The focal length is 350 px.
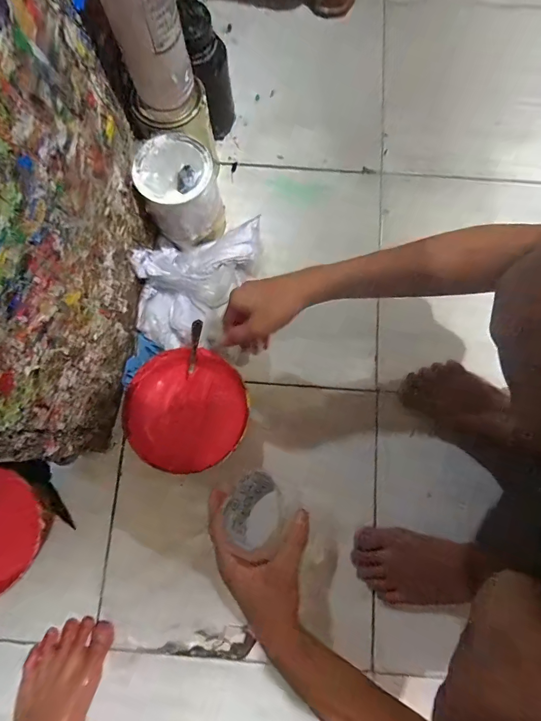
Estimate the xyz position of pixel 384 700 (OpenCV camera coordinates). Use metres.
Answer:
(0.104, 0.312, 0.323)

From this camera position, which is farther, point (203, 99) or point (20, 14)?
point (203, 99)

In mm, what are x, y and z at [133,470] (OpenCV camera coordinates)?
(-212, 171, 547)

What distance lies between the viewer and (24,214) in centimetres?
29.5

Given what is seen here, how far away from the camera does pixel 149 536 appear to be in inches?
20.50

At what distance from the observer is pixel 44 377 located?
35.9cm

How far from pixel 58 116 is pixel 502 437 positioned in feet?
2.125

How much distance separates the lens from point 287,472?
560 mm

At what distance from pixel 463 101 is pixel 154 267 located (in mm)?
741

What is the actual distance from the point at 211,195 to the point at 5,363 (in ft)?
1.154

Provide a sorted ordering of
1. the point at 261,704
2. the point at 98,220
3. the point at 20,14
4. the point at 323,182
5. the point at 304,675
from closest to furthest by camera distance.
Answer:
the point at 20,14, the point at 304,675, the point at 98,220, the point at 261,704, the point at 323,182

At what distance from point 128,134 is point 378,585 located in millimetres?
718

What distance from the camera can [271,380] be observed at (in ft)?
1.890

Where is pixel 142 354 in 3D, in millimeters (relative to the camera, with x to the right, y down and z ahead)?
(-208, -9, 575)

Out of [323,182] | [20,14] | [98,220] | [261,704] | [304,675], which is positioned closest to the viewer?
[20,14]

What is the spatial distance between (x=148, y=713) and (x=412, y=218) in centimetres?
87.5

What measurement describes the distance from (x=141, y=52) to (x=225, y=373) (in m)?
0.419

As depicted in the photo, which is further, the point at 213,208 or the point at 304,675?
the point at 213,208

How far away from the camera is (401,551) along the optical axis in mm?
519

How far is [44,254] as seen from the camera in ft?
1.074

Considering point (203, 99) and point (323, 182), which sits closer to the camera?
point (203, 99)

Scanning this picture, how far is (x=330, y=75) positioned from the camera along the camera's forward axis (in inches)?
32.73

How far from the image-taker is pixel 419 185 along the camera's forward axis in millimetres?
637
